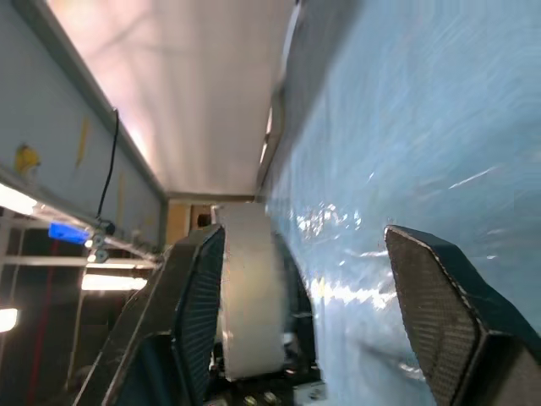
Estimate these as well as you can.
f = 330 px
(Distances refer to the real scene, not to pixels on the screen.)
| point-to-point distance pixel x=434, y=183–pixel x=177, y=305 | 170 mm |
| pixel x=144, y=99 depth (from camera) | 829 mm |
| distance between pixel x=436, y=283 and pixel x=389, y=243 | 32 mm |
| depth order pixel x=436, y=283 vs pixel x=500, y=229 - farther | pixel x=500, y=229 |
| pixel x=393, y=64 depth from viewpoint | 249 mm |
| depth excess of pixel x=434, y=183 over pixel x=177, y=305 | 124 mm |
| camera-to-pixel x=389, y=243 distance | 105 mm |
